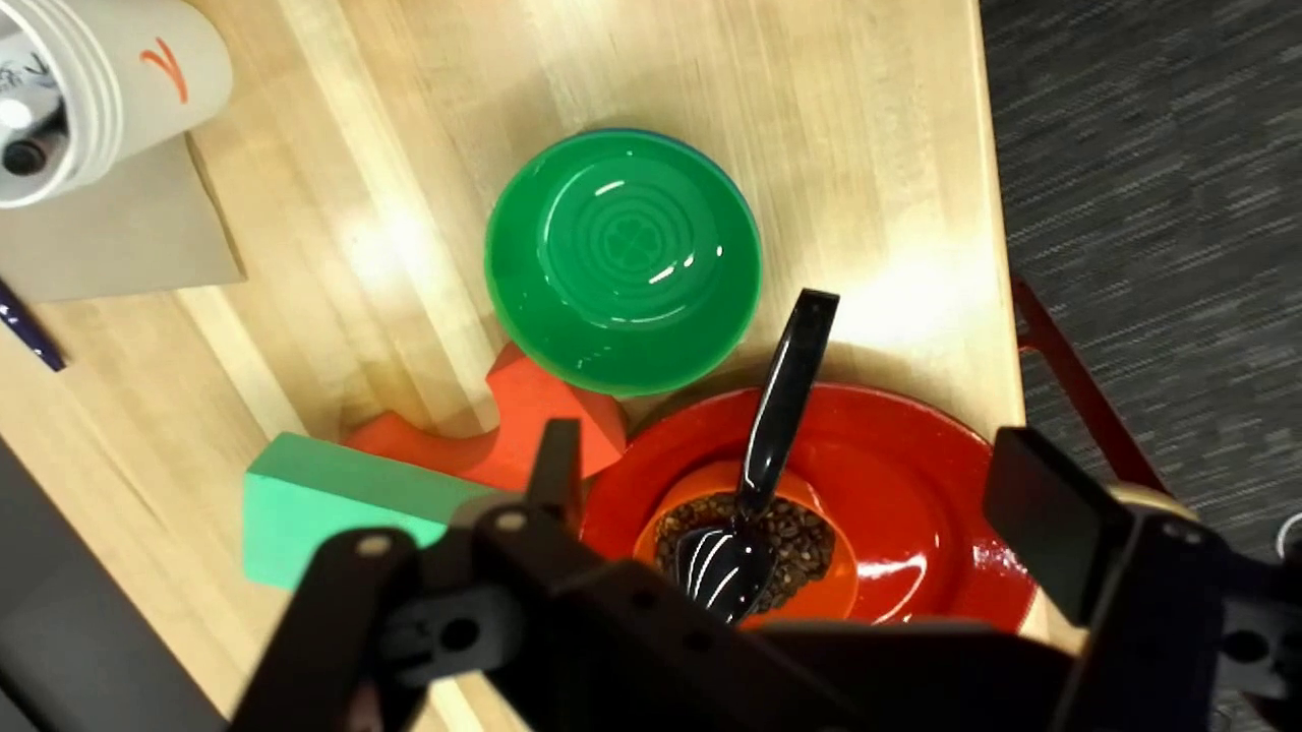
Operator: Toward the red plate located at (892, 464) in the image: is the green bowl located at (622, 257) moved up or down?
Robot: down
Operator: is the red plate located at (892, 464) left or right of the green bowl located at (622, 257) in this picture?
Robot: right
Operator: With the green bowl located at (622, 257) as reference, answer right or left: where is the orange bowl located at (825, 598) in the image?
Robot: right
